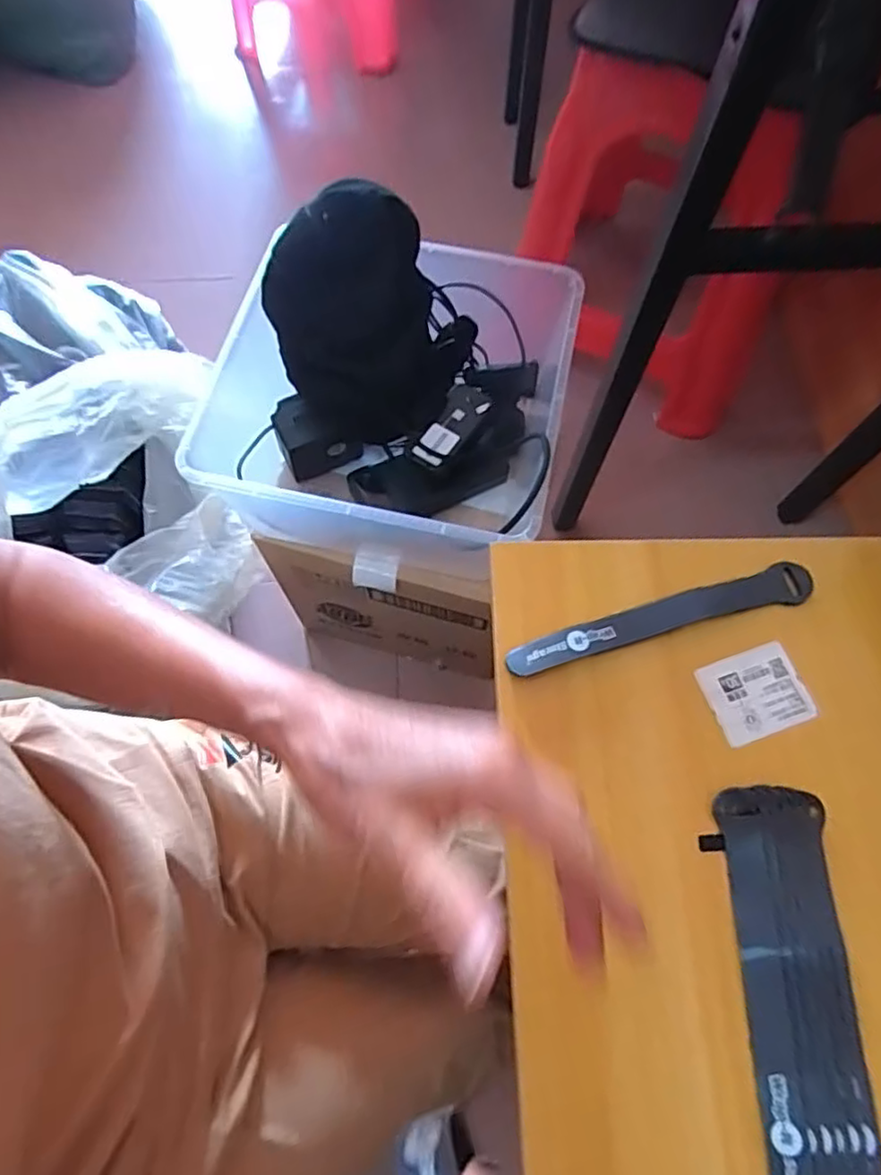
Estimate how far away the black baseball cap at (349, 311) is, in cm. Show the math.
Edges: (334, 182), (387, 444)
Physical size ≈ 25.1 cm
Size in the image = √((387 - 334)² + (444 - 182)²) = 267 px
Focal length ≈ 650 px
Depth = focal length × physical size / size in the image = 650 × 25.1 / 267 = 61.1 cm
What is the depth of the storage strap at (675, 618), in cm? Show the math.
Edges: (504, 661), (811, 577)
Physical size ≈ 19.4 cm
Size in the image = √((811 - 504)² + (661 - 577)²) = 318 px
Depth = focal length × physical size / size in the image = 650 × 19.4 / 318 = 39.7 cm
